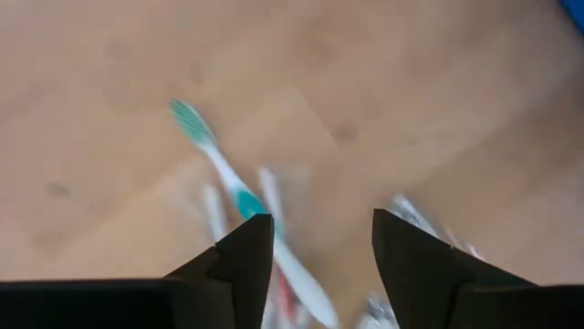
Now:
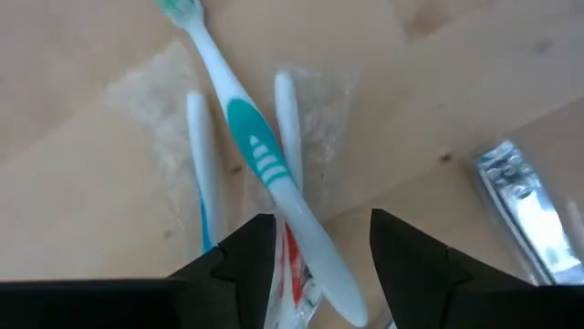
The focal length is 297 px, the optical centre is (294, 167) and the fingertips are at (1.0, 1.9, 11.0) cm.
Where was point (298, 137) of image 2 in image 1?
[280, 205]
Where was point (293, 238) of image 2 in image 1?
[284, 276]
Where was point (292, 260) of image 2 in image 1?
[285, 290]
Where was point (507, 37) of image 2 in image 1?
[392, 138]
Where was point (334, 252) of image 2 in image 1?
[310, 278]
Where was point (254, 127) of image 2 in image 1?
[250, 202]
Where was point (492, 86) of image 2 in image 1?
[389, 164]
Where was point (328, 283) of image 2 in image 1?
[308, 301]
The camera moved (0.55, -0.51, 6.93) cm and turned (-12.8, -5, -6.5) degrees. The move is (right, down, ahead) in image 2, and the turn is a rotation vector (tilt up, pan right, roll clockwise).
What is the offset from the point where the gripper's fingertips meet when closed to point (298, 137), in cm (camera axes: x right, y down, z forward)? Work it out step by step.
Same point in image 1: (280, 205)
Lens distortion: small
With the camera's turn undone = (280, 205) rotated by (12.8, 5, 6.5) degrees = (306, 138)
Parallax in x = 306 − 298 = 8 px, too small to triangulate
Estimated depth ≈ 11.1 cm
Right of the camera = (x − centre x) × depth ÷ focal length = (298 − 294) × 11.1 ÷ 297 = 0.1 cm
Down from the camera = (y − centre y) × depth ÷ focal length = (137 − 167) × 11.1 ÷ 297 = -1.1 cm
Offset = (right, down, depth) − fingertips = (0.1, -1.1, 11.1) − (1.0, 1.9, 11.0) = (-0.9, -3.0, 0.1) cm
Between the fingers? no
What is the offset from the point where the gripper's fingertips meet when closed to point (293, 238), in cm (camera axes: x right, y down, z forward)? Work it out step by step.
Same point in image 1: (284, 276)
Lens distortion: small
With the camera's turn undone = (284, 276) rotated by (12.8, 5, 6.5) degrees = (302, 205)
Parallax in y = 205 − 238 = -33 px
Pixels from centre = 205 − 167 = 38 px
Depth = (focal length × move down − pixels from centre × move ahead) ÷ parallax = (297 × (-0.51) − 38 × 6.93) ÷ (-33) = (-151.47 − 263.34) ÷ (-33) = -414.81 ÷ (-33) = 12.6 cm
Right of the camera = (x − centre x) × depth ÷ focal length = (293 − 294) × 12.6 ÷ 297 = 0.0 cm
Down from the camera = (y − centre y) × depth ÷ focal length = (238 − 167) × 12.6 ÷ 297 = 3.0 cm
Offset = (right, down, depth) − fingertips = (0.0, 3.0, 12.6) − (1.0, 1.9, 11.0) = (-1.0, 1.1, 1.6) cm
Between the fingers? maybe
